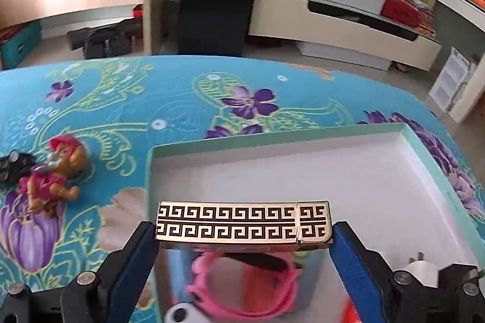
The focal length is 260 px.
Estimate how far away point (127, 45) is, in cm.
106.8
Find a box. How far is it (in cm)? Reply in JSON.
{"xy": [329, 177], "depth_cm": 24.4}
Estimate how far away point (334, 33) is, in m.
1.215
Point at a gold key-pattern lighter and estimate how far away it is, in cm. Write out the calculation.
Position in the image: (243, 221)
Opposite edges: (244, 203), (244, 252)
Size in the image = 252 − 203 = 49 px
Physical size ≈ 2.2 cm
Depth = focal length × physical size / size in the image = 260 × 2.2 / 49 = 11.7 cm
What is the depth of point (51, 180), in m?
0.179
